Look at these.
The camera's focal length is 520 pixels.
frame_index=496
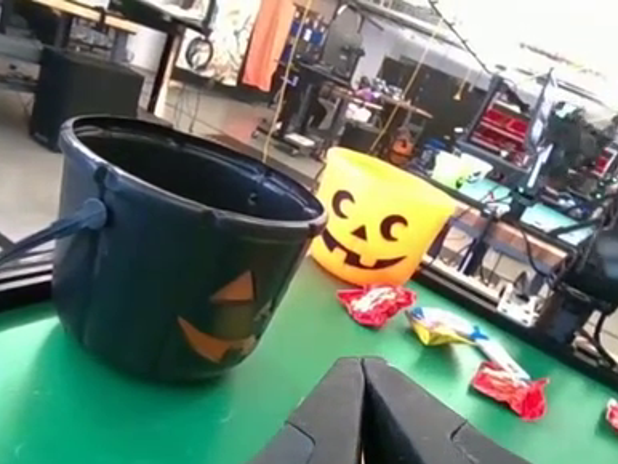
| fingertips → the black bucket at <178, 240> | 187 mm. |
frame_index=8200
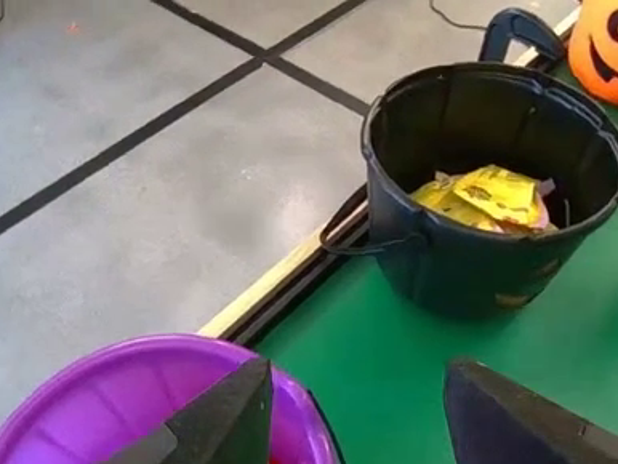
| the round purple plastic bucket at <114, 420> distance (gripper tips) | 224 mm. |
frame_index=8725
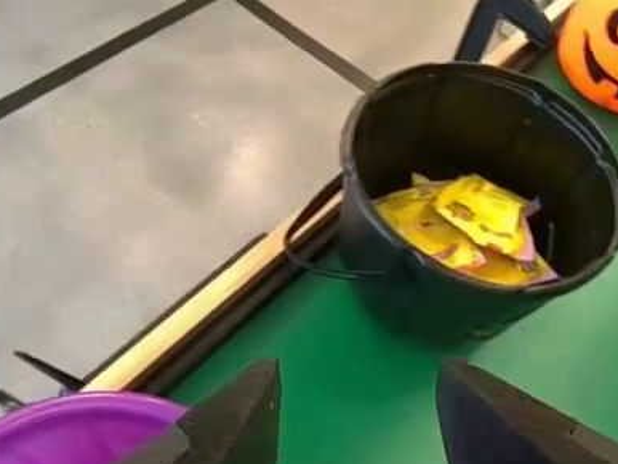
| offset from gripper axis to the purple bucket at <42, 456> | Left 137 mm / down 97 mm. |
